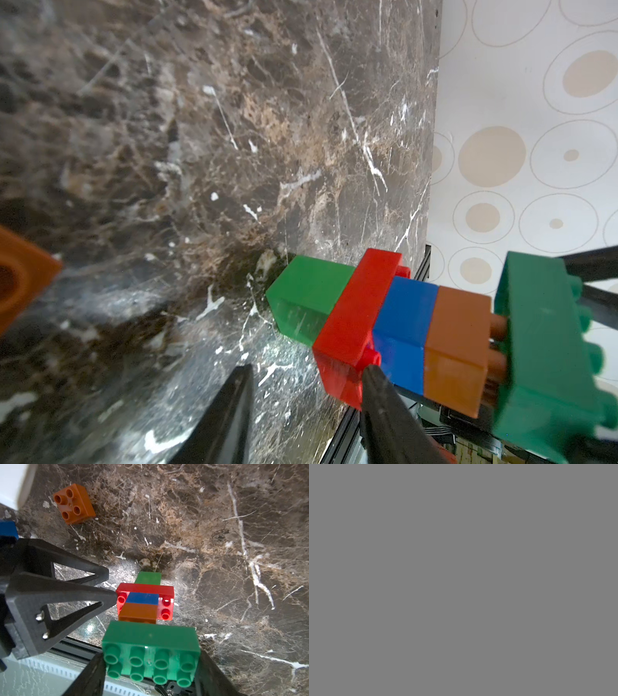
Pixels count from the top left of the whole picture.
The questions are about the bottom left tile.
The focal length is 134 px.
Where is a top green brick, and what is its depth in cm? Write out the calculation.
Pixel: (151, 641)
Endpoints: (102, 649), (198, 658)
Span in the image = √((198 - 102)² + (658 - 649)²) = 96 px
Actual span ≈ 6.3 cm
Distance = focal length × actual span / span in the image = 134 × 6.3 / 96 = 8.8 cm
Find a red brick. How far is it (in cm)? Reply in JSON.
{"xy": [145, 588], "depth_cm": 14.9}
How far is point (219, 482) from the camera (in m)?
0.146
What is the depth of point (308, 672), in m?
0.238
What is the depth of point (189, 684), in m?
0.090
